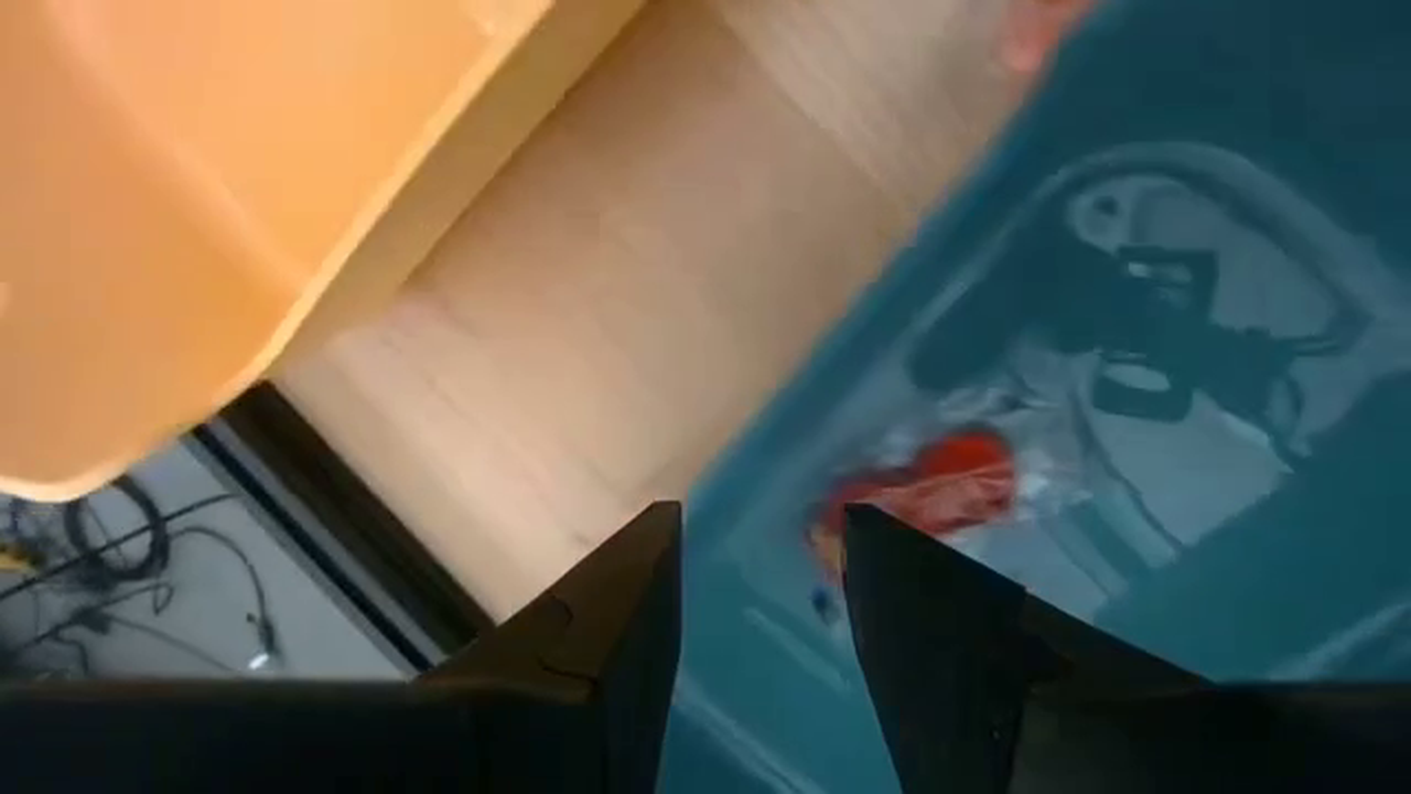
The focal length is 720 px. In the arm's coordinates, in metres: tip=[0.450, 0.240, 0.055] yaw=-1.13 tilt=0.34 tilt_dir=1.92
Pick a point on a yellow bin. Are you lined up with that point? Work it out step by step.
Yellow bin: pixel (256, 142)
Where the gripper would land: (841, 416)
Error right in the picture ≈ -0.149 m
Error up in the picture ≈ 0.061 m
Picture right, in the arm's axes = (cos(yaw), sin(yaw)) = (cos(-1.13), sin(-1.13)) = (0.427, -0.904)
Picture up, in the arm's axes = (-sin(yaw), cos(yaw)) = (0.904, 0.427)
Move = error right × picture right + error up × picture up = -0.149 × (0.427, -0.904) + 0.061 × (0.904, 0.427) = (-0.008, 0.161) m
New position = tip + move = (0.450, 0.240) + (-0.008, 0.161) = (0.442, 0.401) m
Length of the move = √((-0.008)² + 0.161²) = 0.161 m
Lined up (within 0.02 m)? 0.161 ≥ 0.02, so no
